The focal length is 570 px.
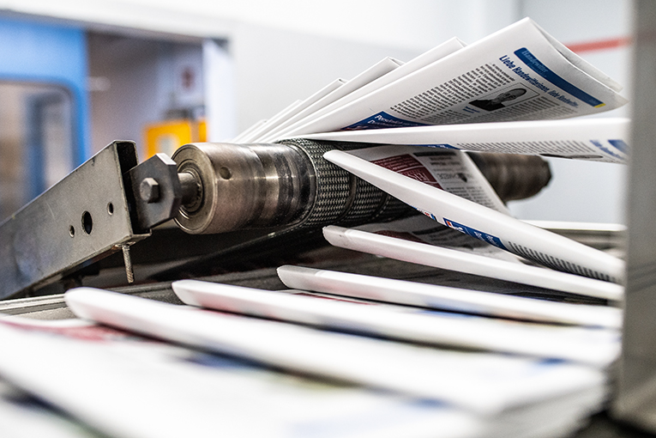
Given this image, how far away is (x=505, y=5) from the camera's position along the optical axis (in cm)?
354

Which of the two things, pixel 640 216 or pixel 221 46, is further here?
pixel 221 46

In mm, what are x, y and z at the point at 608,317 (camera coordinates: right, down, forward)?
(134, 47, 274)

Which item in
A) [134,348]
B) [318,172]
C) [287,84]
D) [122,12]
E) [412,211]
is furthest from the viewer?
[287,84]

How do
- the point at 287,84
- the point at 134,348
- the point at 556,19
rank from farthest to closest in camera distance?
the point at 556,19 → the point at 287,84 → the point at 134,348

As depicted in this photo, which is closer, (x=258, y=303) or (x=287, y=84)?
(x=258, y=303)

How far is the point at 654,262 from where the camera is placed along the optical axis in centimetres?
21

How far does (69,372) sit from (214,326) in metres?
0.06

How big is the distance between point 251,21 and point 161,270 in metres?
2.17

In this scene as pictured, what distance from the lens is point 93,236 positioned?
16.5 inches

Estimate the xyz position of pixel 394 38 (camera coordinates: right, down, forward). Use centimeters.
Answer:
(36, -97, 306)

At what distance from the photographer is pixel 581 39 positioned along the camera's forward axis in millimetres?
3470

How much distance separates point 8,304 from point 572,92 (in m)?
0.48

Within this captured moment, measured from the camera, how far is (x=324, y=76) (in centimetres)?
274

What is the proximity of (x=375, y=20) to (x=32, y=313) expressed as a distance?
2836mm

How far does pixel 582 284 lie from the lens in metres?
0.33

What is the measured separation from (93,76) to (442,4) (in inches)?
168

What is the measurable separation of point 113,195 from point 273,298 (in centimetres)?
16

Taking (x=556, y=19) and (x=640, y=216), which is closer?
(x=640, y=216)

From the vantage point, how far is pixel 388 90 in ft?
1.40

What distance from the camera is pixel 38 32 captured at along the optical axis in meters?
2.26

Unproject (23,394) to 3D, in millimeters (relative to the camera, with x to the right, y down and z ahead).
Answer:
(-120, 69, 224)

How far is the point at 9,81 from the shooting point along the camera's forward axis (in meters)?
2.22
